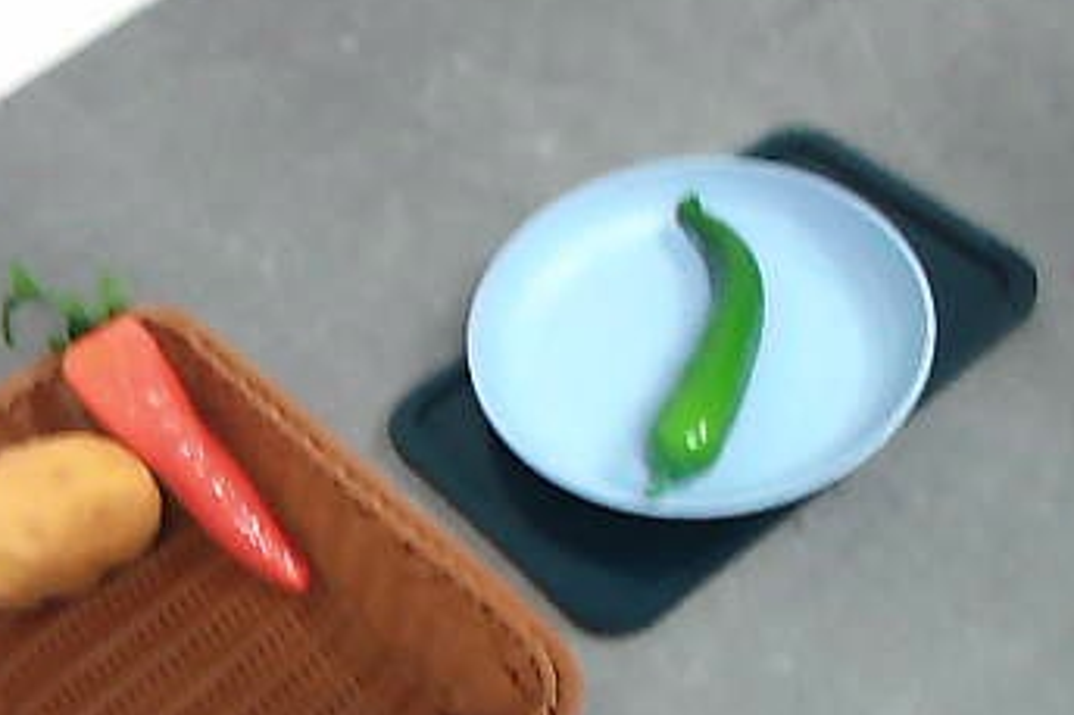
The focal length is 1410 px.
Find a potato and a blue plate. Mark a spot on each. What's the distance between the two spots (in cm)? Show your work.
Potato: pixel (54, 510), depth ≈ 55.6 cm
Blue plate: pixel (588, 310), depth ≈ 66.3 cm
Offset across the image ≈ 23.4 cm
Depth offset = 66.3 − 55.6 = 10.7 cm
Straight-line distance = √(offset across the image² + depth offset²) = √(23.4² + 10.7²) = 25.7 cm
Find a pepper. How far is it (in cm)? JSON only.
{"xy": [691, 426], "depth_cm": 59.1}
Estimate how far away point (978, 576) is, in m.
0.560
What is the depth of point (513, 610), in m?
0.507
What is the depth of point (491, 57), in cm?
77.5
